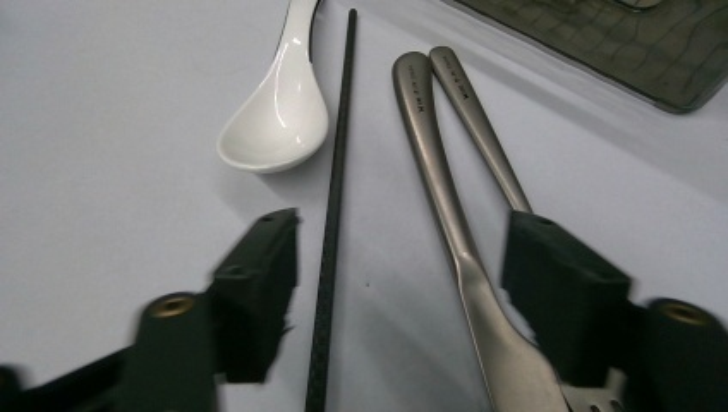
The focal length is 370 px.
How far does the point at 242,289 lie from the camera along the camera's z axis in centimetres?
6.4

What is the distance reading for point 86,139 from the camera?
0.563 feet

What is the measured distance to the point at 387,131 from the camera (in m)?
0.160

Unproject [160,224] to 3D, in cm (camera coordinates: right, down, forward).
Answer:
(-8.0, 0.7, 14.7)

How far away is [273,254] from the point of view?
74mm

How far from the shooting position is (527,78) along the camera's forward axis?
0.551 ft

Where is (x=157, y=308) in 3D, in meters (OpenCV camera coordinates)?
(-0.035, 0.017, 0.062)

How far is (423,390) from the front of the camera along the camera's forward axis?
0.364ft

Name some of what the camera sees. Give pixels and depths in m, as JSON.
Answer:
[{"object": "worktop", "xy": [110, 129], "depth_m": 0.173}, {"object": "black chopstick", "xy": [333, 206], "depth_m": 0.144}, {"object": "white spoon", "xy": [279, 115], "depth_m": 0.156}]

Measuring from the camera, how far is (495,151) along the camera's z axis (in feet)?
0.478

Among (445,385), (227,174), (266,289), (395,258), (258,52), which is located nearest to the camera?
(266,289)

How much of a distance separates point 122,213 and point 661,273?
0.650 ft

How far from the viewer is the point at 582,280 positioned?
0.065 m

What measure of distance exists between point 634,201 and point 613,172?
13mm

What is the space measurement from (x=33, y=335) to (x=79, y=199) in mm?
55

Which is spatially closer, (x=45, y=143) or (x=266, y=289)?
(x=266, y=289)

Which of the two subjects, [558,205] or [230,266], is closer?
[230,266]

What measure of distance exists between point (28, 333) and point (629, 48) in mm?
255
